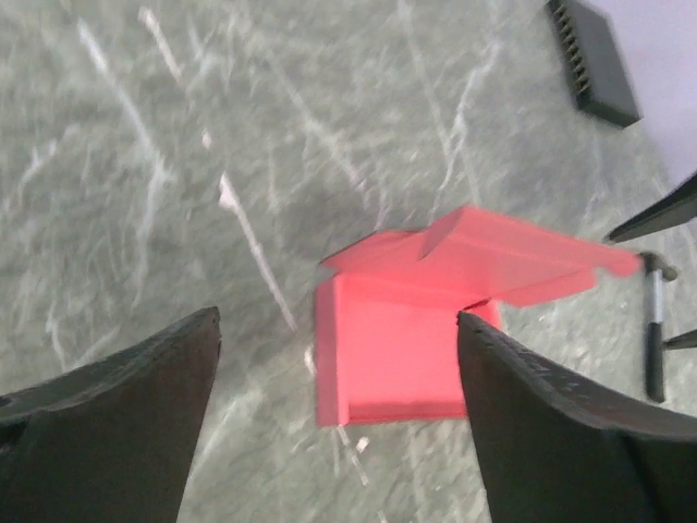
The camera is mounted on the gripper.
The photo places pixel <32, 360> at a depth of 20.4 cm.
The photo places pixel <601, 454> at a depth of 6.0 cm.
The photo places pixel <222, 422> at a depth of 23.6 cm.
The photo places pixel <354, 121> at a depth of 34.9 cm.
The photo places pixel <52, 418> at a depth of 6.8 cm.
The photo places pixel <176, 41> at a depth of 29.2 cm.
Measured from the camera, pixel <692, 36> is 60.4 cm away.
